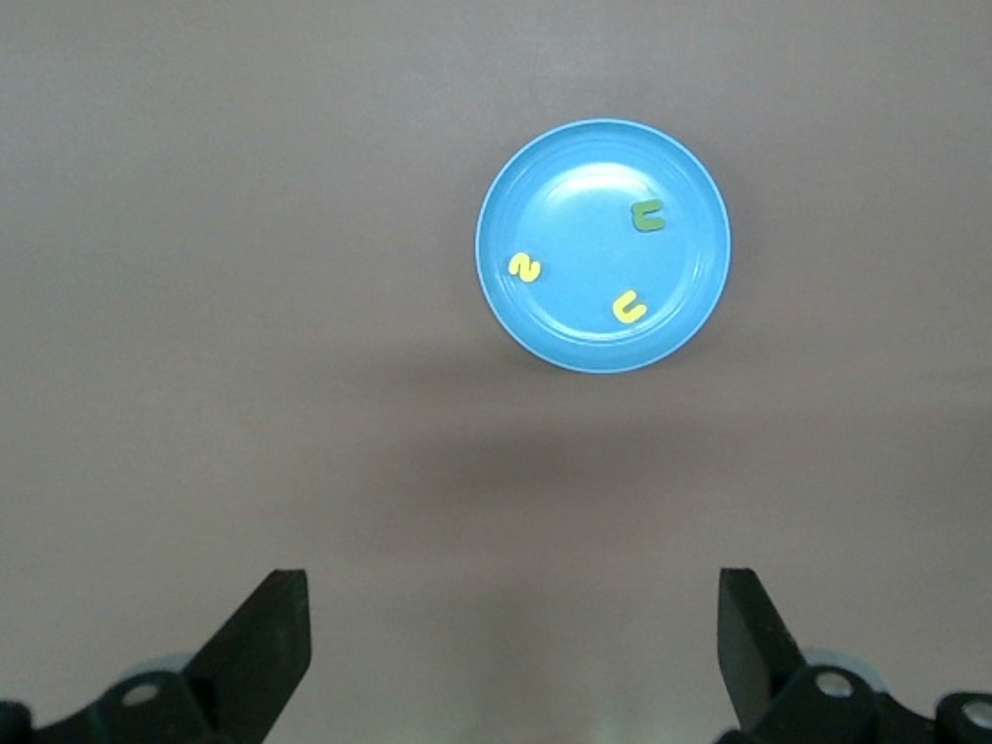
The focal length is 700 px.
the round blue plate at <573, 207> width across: 20 cm
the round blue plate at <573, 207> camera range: 55 cm
